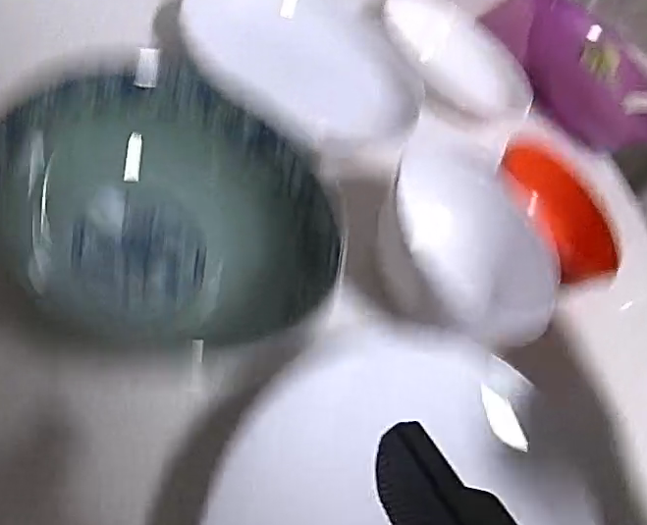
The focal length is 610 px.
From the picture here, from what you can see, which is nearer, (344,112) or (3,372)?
(3,372)

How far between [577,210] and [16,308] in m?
0.415

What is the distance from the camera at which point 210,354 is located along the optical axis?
0.265 m

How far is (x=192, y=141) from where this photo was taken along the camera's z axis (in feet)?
1.025

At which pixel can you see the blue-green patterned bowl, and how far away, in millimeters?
(159,220), 291 millimeters

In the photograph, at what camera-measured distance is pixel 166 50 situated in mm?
368

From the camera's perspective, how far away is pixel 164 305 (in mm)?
266

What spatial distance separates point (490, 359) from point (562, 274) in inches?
4.12

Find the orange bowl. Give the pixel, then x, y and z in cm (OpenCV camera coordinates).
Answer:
(562, 210), at (19.8, -4.2, 46.9)

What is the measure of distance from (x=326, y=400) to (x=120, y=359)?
0.316ft

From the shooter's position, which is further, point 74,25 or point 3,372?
point 74,25

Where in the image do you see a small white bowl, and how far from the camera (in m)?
(454, 43), 0.543 m

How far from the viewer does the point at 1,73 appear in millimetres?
293

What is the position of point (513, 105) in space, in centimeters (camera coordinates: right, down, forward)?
(19.7, -15.4, 57.4)

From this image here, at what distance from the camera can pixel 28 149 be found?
0.839 feet

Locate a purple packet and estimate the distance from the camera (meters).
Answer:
(576, 63), 0.593 meters

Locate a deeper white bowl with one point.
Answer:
(473, 239)

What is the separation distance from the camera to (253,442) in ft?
0.802

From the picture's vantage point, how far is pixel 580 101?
1.980 ft

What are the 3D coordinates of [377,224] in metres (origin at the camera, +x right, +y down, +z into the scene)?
(0.033, -0.023, 0.365)

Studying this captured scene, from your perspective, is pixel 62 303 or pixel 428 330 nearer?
pixel 62 303

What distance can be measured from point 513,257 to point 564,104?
34.3 cm
